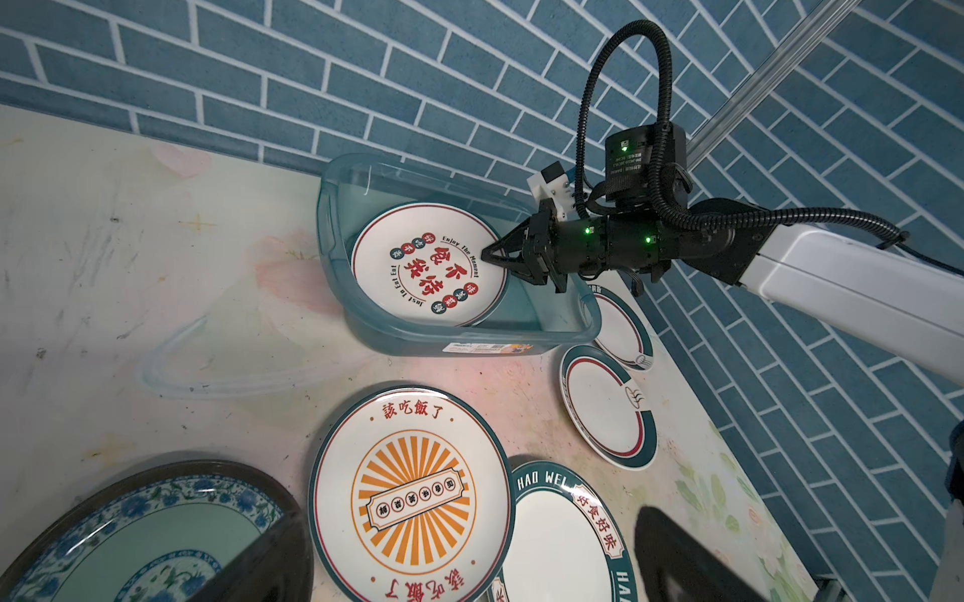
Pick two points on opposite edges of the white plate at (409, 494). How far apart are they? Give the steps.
Real size ≈ 18.3 cm
Edge pixels: (309, 494), (511, 494)
Apparent size = 511 - 309 = 202 px
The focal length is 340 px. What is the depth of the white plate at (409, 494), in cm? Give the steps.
Depth = focal length × real size / apparent size = 340 × 18.3 / 202 = 30.8 cm
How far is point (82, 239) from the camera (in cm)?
29.1
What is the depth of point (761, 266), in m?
0.267
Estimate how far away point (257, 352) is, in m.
0.309
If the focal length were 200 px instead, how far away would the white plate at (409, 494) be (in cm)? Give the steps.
Depth = focal length × real size / apparent size = 200 × 18.3 / 202 = 18.1 cm
